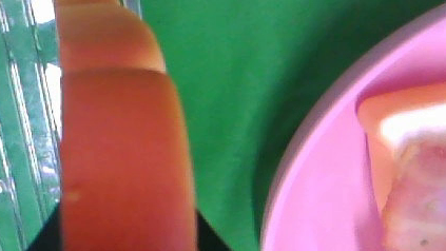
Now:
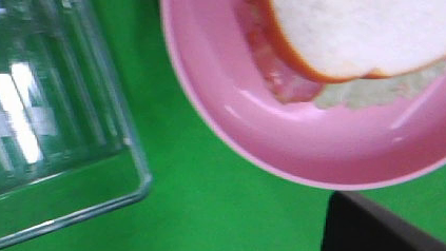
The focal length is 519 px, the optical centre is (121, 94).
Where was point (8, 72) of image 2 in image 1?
hidden
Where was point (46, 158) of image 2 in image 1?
out of view
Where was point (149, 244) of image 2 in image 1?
out of view
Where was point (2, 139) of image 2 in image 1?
out of view
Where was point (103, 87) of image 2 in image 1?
out of view
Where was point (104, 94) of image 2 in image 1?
out of view
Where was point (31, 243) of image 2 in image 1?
out of view
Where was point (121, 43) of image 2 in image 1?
hidden
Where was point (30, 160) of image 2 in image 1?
out of view
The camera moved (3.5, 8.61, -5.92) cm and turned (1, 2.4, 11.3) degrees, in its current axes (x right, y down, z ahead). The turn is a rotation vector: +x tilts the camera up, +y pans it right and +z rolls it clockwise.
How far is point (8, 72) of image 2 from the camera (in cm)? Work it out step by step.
Match in image 1: hidden, so can't triangulate
Estimated depth ≈ 27.6 cm
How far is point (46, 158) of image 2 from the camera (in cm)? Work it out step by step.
Match in image 1: out of view, so can't triangulate
Estimated depth ≈ 29.1 cm
